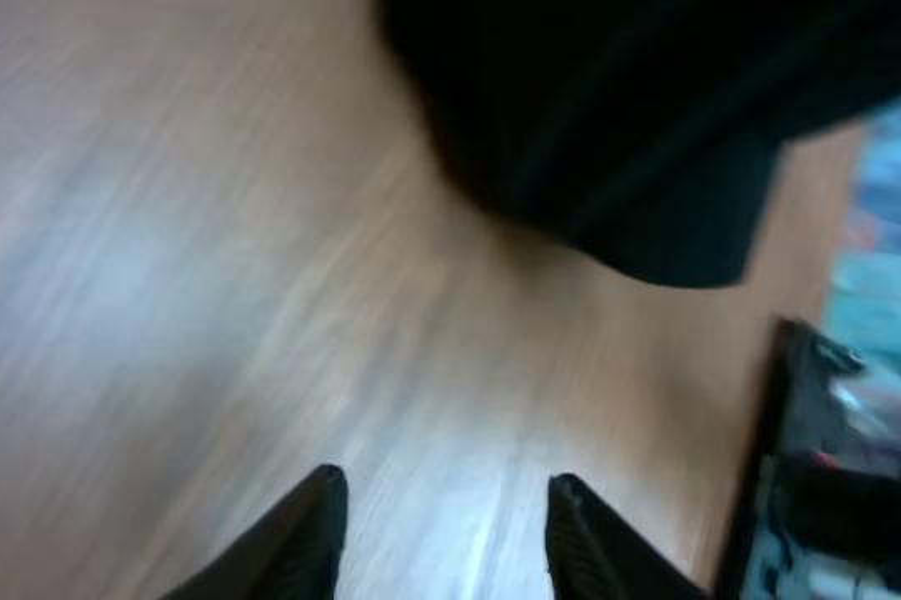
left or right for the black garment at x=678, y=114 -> Should be right.
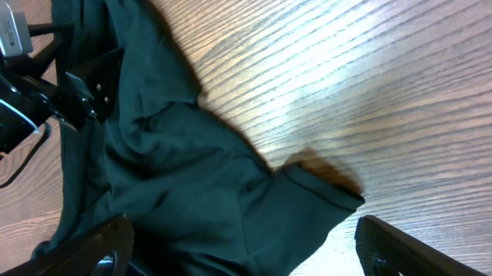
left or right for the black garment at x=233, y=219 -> Should be left.
